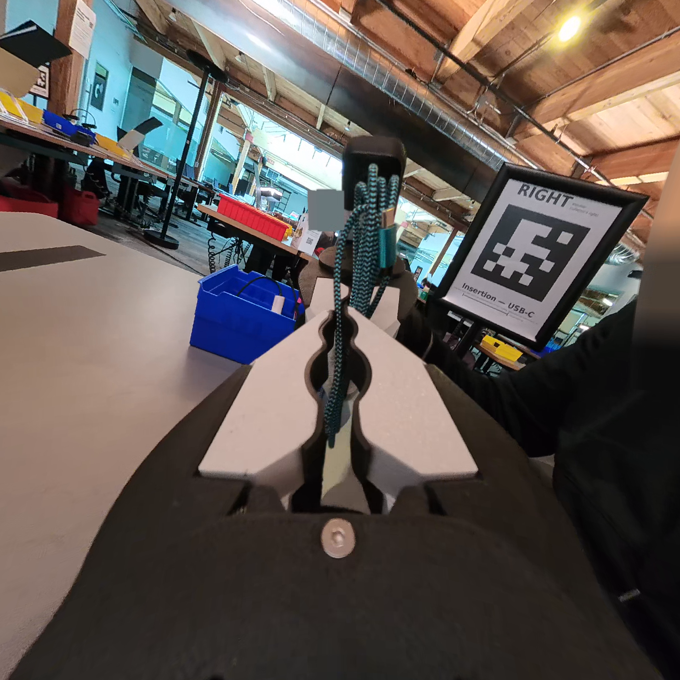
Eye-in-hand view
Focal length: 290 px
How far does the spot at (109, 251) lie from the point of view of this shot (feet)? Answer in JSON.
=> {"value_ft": 2.0}
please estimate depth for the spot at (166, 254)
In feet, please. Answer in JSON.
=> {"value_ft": 10.4}
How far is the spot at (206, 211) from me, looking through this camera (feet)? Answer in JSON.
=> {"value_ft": 5.3}
